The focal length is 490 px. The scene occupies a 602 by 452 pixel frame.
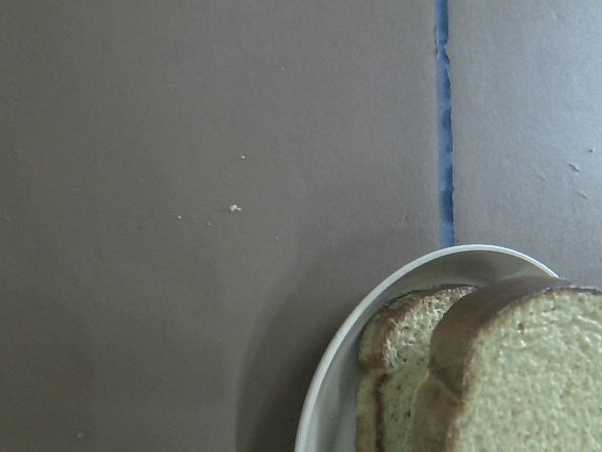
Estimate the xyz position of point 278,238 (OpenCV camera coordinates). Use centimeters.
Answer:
(-1.1, 0.6, 23.3)

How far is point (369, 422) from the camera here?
0.218 metres

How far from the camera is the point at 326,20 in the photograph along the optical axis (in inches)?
10.11

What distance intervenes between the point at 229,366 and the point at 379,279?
8.9 centimetres

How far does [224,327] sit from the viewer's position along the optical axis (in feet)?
0.713

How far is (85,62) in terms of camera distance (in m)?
0.203

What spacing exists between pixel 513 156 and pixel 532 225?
44 millimetres

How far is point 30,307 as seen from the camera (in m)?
0.186

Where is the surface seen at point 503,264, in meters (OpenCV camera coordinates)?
(0.105, 0.020, 0.257)

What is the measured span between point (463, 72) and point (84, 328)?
0.805 feet

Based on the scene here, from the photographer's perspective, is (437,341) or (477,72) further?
(477,72)

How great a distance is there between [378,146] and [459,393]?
13.3 centimetres

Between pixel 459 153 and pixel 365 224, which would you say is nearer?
pixel 365 224

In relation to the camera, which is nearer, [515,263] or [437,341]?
[437,341]

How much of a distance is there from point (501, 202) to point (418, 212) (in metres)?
0.063

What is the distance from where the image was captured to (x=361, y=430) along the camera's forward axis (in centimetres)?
22.1

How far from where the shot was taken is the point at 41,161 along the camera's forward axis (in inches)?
7.58

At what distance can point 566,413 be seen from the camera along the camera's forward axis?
0.655 ft

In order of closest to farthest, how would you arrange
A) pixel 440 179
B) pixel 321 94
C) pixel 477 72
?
pixel 321 94, pixel 440 179, pixel 477 72

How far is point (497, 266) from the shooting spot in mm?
257

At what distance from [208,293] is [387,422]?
9.6cm

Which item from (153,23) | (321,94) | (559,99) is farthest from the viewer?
(559,99)

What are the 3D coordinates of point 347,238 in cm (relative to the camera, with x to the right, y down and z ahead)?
(2.3, 0.6, 24.9)
